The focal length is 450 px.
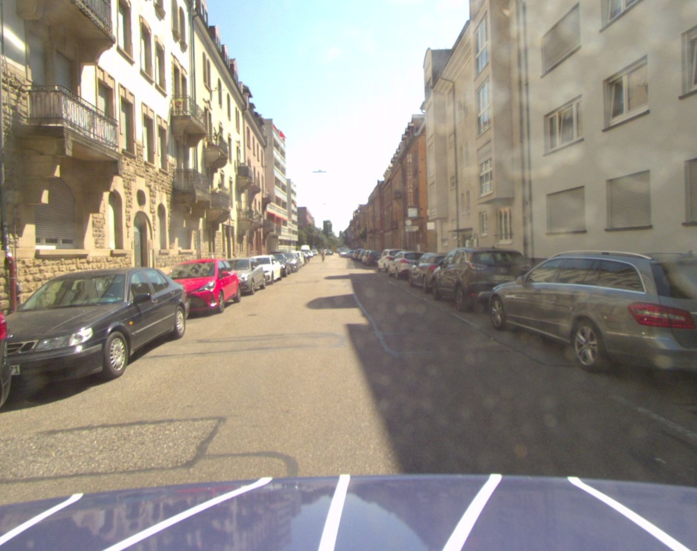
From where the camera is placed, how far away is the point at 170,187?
20298 mm

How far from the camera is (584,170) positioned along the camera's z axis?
13378 millimetres

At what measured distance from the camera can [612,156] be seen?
12.1 m

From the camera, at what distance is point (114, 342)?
6.05 metres

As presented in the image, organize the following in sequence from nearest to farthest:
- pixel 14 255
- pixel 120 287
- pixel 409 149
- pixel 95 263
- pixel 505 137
pixel 120 287
pixel 14 255
pixel 95 263
pixel 505 137
pixel 409 149

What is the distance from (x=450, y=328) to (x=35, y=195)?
388 inches

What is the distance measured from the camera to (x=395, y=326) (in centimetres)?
956

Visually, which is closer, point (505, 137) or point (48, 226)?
point (48, 226)

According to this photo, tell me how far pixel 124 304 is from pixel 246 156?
1460 inches

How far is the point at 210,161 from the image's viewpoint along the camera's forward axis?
26.6 meters

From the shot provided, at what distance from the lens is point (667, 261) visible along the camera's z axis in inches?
412

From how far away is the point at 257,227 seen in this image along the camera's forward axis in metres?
45.5

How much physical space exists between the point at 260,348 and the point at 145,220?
12287 millimetres

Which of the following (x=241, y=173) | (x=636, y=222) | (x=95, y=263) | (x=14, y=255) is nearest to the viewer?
(x=14, y=255)

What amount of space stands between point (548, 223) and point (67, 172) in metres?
15.3

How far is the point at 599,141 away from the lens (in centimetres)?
1256

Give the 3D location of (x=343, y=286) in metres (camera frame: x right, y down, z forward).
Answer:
(-0.27, 0.47, 19.51)

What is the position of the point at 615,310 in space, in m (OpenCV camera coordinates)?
(3.01, 0.39, 5.09)

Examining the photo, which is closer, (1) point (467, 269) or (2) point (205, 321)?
(1) point (467, 269)

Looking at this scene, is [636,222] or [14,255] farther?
[636,222]

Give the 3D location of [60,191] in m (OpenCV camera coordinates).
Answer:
(-7.96, -2.32, 12.11)

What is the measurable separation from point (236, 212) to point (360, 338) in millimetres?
29846

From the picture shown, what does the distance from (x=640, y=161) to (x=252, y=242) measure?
3751cm
